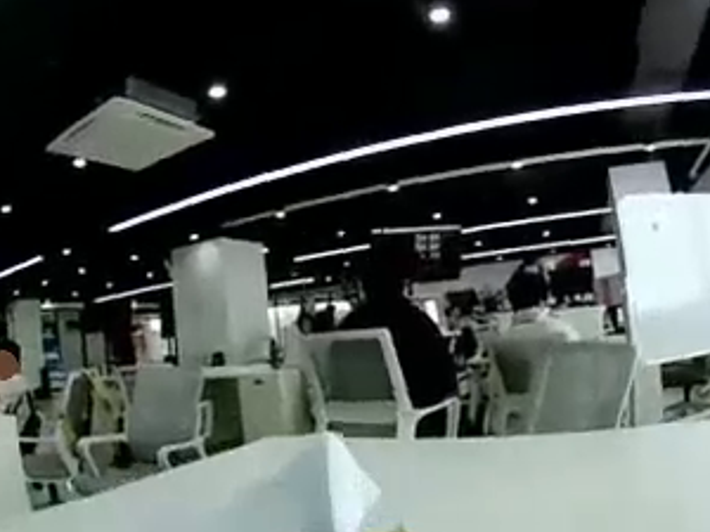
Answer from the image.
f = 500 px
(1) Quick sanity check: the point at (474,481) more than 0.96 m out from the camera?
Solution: no
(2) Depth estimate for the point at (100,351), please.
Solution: Maybe 463 cm.
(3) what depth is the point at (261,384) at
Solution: Looks like 351 cm.
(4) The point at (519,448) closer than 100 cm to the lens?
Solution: yes
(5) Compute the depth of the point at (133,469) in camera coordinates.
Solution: Somewhere near 209 cm.
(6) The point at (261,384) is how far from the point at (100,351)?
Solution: I get 226 cm.
